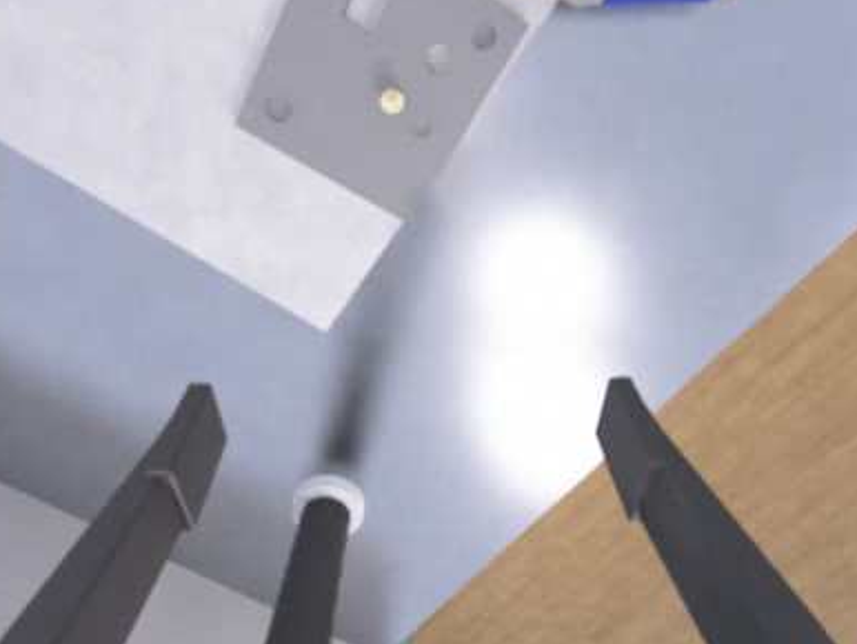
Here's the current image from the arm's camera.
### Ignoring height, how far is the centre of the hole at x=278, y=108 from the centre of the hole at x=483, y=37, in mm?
roughly 191 millimetres

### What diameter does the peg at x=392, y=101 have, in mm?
roughly 20 millimetres

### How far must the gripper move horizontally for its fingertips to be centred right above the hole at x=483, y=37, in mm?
roughly 123 millimetres

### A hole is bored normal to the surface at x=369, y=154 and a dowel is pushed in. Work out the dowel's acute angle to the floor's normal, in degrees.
roughly 0 deg

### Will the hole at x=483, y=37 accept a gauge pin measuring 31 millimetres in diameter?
no

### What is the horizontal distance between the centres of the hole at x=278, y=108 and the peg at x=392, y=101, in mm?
roughly 104 millimetres

